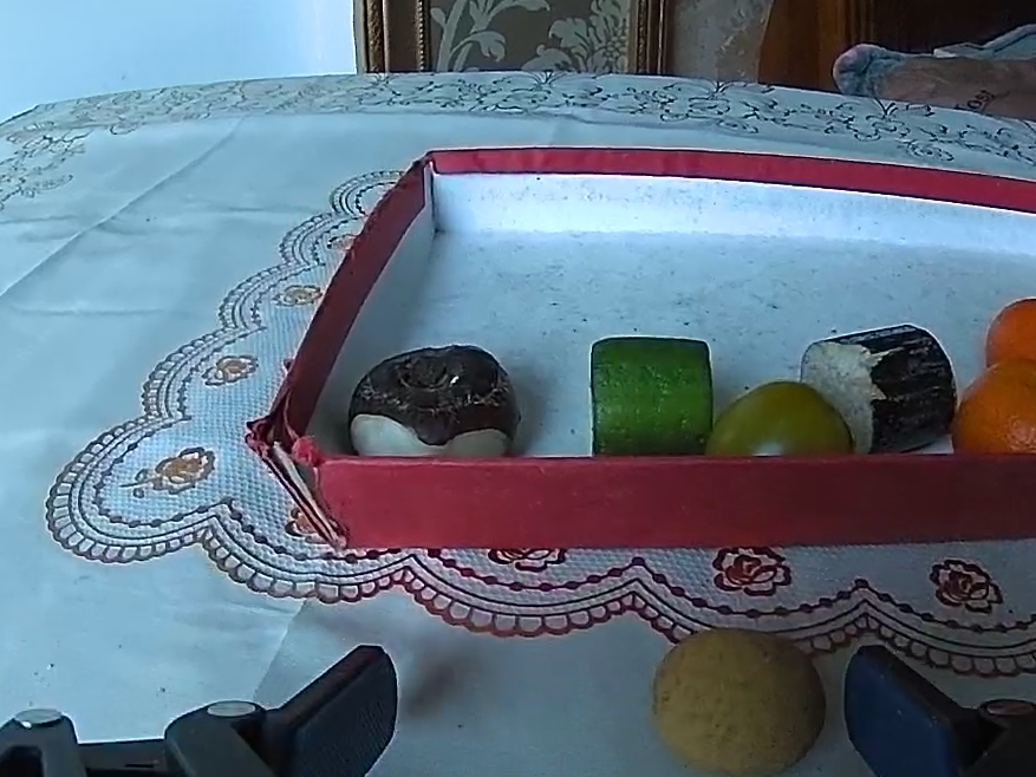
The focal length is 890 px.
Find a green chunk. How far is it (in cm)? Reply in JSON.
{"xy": [653, 405], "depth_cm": 21.1}
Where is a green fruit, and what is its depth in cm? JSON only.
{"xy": [779, 416], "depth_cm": 20.2}
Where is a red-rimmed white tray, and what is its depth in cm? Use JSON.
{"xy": [528, 256], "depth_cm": 33.0}
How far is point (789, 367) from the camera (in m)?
0.276
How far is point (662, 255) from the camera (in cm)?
33.5
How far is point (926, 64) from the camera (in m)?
1.086
